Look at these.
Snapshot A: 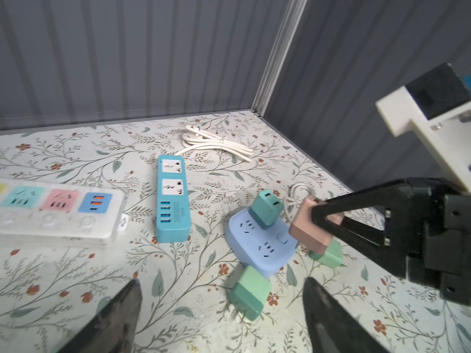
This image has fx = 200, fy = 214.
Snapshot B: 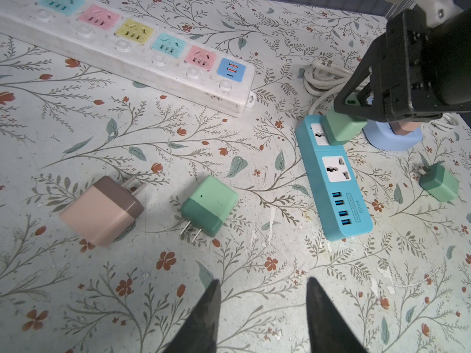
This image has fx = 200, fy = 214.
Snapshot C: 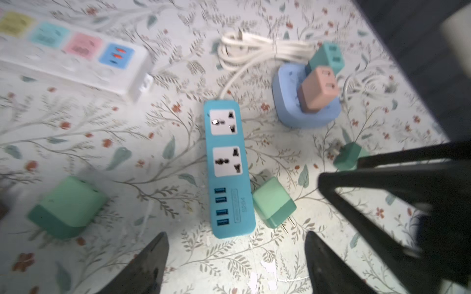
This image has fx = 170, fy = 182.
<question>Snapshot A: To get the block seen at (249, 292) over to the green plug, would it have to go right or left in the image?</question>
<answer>right</answer>
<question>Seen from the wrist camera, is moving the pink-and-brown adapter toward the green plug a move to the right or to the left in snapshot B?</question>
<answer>right</answer>
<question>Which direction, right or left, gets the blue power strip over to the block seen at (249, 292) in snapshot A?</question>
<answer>right</answer>
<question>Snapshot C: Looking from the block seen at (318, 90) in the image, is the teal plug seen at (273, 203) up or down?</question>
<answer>down</answer>
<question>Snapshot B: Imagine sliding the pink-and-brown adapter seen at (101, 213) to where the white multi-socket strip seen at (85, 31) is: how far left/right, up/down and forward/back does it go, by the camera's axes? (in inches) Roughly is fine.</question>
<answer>3 in left / 7 in up / 2 in forward</answer>
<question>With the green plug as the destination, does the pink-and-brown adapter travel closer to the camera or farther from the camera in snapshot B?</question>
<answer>farther</answer>
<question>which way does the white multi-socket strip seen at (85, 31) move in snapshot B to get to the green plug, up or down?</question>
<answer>down</answer>
